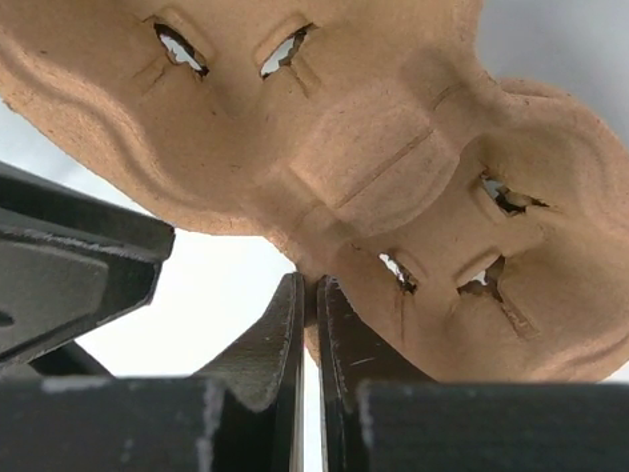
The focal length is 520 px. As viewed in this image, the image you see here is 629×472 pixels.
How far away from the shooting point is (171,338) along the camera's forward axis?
27.9cm

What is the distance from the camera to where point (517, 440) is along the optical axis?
32 mm

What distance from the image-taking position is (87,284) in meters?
0.12

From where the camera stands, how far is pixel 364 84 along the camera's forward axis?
0.424ft

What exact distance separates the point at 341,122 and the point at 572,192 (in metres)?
0.07

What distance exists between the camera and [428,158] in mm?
135

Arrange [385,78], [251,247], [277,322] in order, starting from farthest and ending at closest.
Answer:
[251,247] > [385,78] > [277,322]

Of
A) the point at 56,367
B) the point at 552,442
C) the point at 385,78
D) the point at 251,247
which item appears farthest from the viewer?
the point at 56,367

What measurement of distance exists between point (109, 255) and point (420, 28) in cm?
9.3

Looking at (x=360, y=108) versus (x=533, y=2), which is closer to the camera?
(x=360, y=108)

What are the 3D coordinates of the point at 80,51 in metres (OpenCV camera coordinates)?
(-0.055, -0.044, 0.122)

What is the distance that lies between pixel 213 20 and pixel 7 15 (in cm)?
5.1

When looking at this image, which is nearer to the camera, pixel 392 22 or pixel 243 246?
pixel 392 22

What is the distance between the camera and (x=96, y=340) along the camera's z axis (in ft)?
0.96

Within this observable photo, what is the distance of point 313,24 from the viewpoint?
0.14 metres

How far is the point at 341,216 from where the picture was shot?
0.453ft

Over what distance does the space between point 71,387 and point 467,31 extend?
0.384 ft

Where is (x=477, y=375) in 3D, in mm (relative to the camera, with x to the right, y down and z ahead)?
(54, 46, 172)

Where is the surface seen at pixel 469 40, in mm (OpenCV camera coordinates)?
(37, -47, 123)

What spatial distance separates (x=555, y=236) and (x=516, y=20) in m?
0.07

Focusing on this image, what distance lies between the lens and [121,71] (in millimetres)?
127

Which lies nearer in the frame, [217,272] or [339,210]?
[339,210]

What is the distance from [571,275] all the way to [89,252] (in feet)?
0.46
